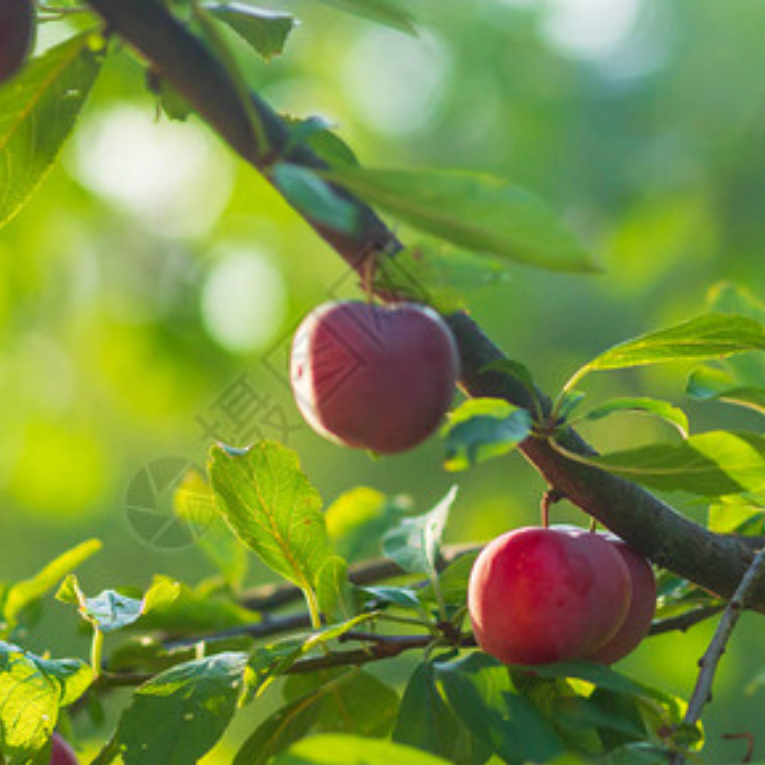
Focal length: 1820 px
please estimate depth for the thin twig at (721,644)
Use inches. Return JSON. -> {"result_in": 15.8}
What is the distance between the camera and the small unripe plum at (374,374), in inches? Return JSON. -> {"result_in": 14.7}
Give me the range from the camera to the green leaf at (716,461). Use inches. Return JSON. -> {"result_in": 15.7}
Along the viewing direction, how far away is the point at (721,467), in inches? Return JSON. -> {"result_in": 15.8}
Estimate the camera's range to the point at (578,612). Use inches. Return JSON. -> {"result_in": 16.2}
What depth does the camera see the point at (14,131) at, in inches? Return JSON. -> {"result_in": 15.8}
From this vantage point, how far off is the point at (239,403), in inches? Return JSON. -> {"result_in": 19.0}
